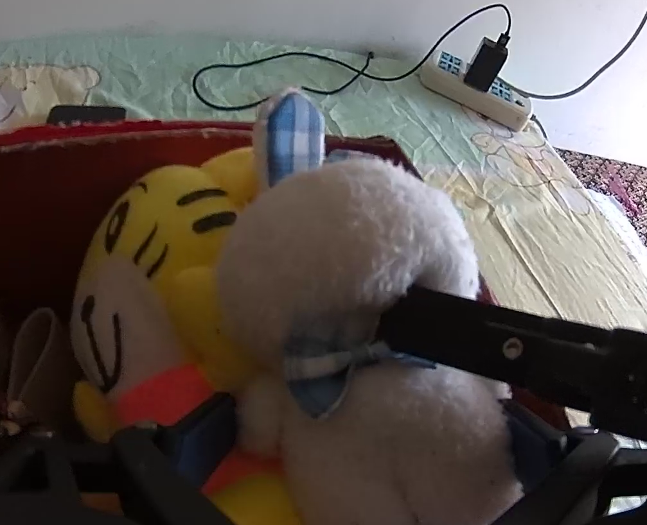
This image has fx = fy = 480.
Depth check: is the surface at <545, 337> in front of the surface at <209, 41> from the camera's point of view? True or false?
true
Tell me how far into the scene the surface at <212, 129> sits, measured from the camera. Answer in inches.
about 7.9in
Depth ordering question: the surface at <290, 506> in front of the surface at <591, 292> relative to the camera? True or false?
true
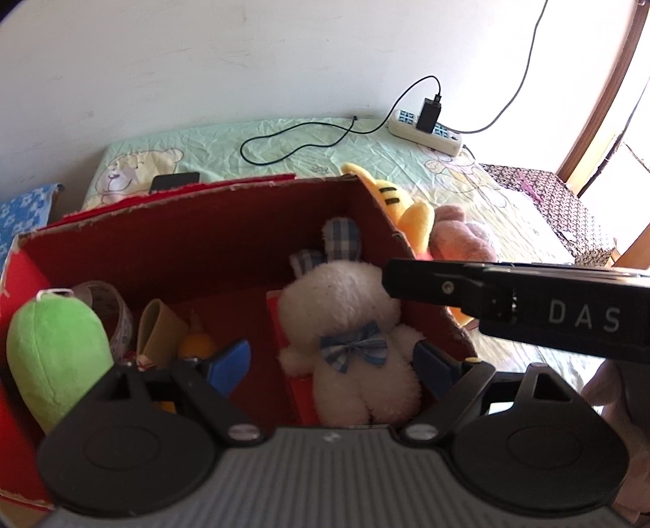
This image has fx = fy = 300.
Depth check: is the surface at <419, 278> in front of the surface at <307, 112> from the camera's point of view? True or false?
true
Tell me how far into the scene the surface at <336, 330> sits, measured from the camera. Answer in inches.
about 6.9in
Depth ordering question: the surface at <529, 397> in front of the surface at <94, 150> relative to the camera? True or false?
true
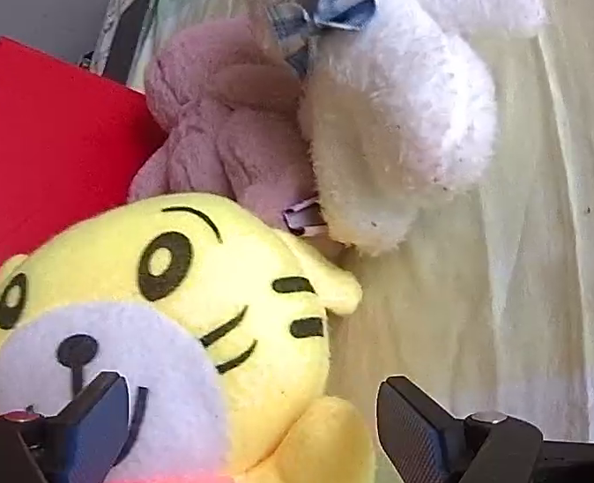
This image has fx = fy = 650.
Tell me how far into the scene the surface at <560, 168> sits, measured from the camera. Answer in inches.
about 6.3in
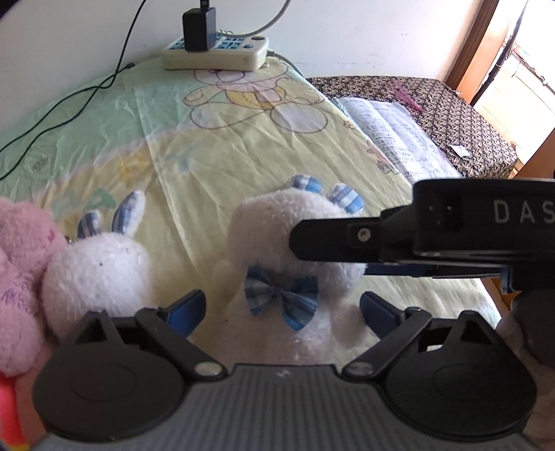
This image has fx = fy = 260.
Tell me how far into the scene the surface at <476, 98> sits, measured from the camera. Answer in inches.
about 36.7in
